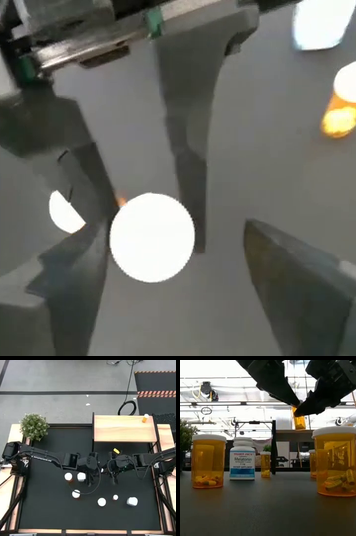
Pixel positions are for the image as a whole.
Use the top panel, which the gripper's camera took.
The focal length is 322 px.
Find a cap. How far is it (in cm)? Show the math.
Pixel: (153, 237)
Edge pixels: (152, 193), (152, 282)
Size in pixels = 282 − 193 = 89 px
Real size ≈ 2.8 cm
Depth = focal length × real size / size in pixels = 322 × 2.8 / 89 = 10.1 cm
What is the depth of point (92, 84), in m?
0.35
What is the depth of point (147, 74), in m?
0.33
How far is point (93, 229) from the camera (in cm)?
9.6
